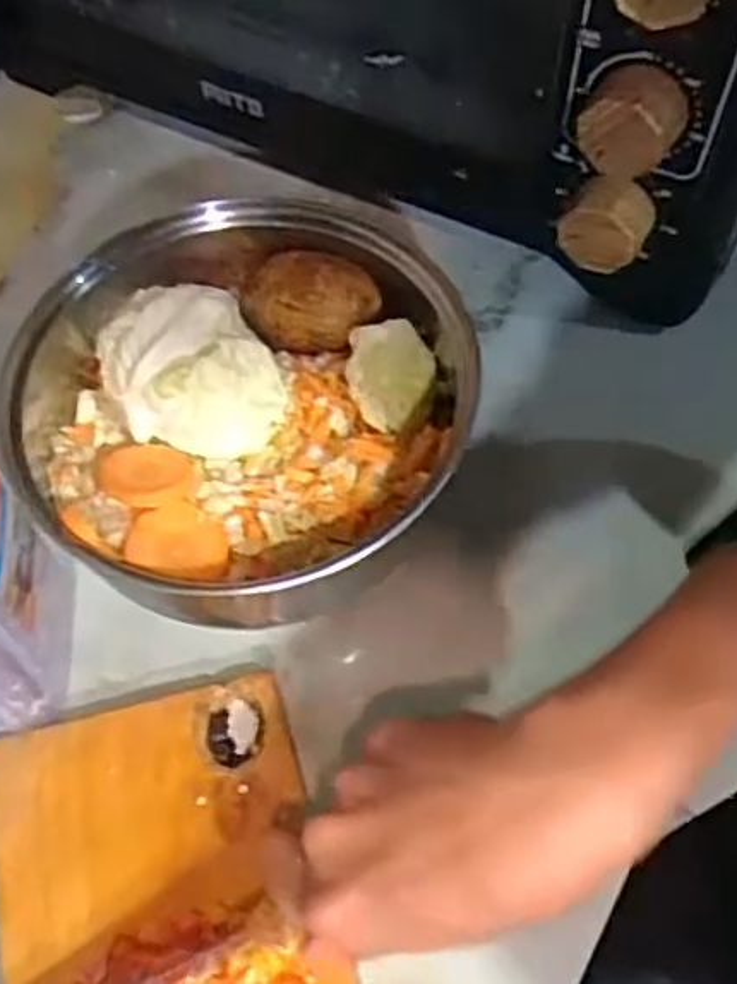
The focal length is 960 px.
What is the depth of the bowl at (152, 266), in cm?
45.5
